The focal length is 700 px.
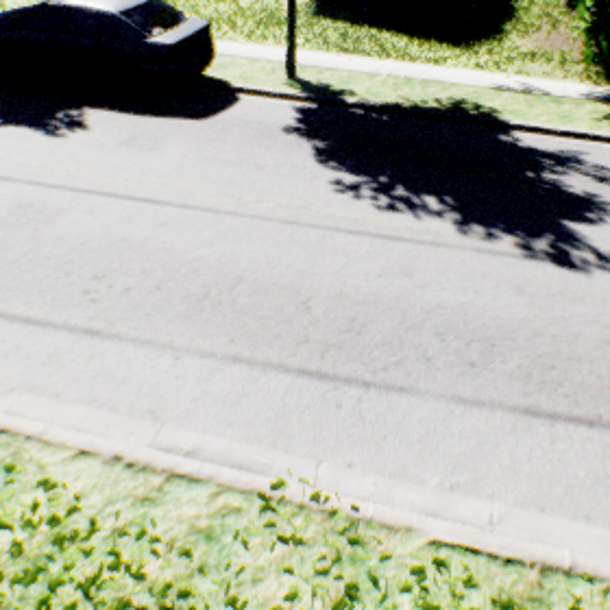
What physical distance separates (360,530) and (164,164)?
683cm

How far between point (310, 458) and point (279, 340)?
1.49m

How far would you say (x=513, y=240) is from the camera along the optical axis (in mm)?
8640

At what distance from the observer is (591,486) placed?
5.53 metres

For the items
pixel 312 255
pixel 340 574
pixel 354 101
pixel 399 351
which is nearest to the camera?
pixel 340 574

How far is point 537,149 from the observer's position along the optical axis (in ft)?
37.0

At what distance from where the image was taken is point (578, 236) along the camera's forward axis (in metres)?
8.77

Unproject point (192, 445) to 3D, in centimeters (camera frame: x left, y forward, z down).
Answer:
(86, 589, 105)

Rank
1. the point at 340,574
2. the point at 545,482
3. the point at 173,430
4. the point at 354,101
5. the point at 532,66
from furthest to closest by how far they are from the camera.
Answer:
1. the point at 532,66
2. the point at 354,101
3. the point at 173,430
4. the point at 545,482
5. the point at 340,574

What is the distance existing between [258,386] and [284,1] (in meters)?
16.6

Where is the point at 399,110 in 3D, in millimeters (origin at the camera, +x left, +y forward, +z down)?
(-1786, 12507, -3675)

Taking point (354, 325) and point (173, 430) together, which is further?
point (354, 325)

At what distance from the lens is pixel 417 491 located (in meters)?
5.52

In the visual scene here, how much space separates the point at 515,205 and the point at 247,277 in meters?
4.06

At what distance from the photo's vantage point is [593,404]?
6264 mm

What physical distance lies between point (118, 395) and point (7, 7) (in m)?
16.5

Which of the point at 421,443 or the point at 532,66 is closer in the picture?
the point at 421,443

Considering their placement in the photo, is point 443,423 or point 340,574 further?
point 443,423

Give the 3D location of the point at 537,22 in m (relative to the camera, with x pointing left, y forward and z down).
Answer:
(-6.48, 17.95, -7.87)

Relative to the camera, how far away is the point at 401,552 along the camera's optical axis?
16.3 feet

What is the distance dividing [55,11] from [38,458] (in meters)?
9.86

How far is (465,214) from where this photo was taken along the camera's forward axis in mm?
9204

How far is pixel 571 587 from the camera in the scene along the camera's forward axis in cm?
472
